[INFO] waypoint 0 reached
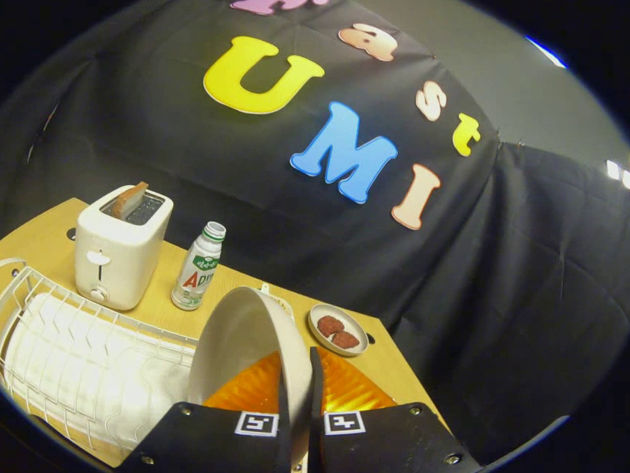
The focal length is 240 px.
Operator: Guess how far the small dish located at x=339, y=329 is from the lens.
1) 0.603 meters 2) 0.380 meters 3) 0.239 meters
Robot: 1)
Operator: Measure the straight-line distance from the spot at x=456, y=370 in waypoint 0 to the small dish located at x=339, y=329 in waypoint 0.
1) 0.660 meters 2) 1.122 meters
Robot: 1)
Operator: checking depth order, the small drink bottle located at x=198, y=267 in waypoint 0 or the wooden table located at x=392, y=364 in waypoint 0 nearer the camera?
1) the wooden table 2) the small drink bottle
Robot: 2)
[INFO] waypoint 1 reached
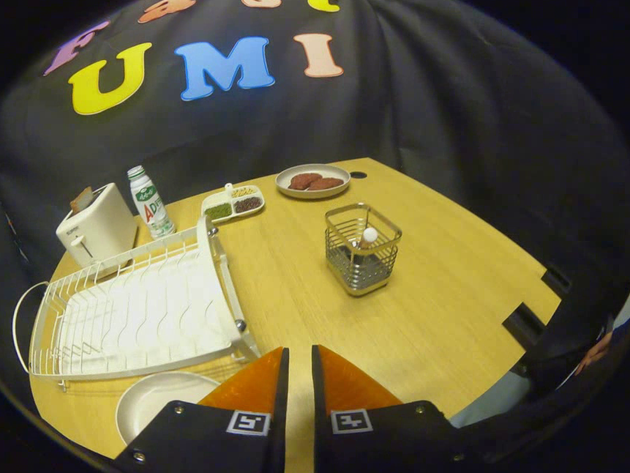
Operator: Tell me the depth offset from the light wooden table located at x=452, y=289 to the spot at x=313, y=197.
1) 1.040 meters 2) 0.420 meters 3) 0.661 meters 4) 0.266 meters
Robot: 4)
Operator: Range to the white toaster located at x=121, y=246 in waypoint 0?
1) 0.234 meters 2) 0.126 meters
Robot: 1)
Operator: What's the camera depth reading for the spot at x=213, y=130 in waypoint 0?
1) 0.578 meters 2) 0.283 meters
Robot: 1)
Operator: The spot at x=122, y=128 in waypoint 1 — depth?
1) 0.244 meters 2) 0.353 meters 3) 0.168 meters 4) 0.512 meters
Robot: 4)
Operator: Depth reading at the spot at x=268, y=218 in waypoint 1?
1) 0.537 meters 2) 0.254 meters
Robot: 1)
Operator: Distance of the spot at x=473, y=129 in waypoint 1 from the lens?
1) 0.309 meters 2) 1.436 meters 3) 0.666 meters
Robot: 3)
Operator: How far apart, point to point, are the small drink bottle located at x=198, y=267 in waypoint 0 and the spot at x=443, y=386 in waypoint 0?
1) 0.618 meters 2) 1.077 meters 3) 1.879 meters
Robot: 2)
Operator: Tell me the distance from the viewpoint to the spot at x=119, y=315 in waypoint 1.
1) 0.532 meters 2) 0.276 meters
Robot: 2)
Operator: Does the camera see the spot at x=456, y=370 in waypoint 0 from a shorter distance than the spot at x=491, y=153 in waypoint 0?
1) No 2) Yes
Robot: 2)
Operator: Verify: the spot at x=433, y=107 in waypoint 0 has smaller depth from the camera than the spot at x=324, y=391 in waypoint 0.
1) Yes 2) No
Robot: 2)
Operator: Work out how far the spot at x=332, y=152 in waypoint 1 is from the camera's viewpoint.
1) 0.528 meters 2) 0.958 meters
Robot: 2)
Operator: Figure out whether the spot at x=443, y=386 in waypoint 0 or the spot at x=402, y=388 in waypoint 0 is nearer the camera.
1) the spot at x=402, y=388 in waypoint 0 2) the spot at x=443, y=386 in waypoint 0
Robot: 1)
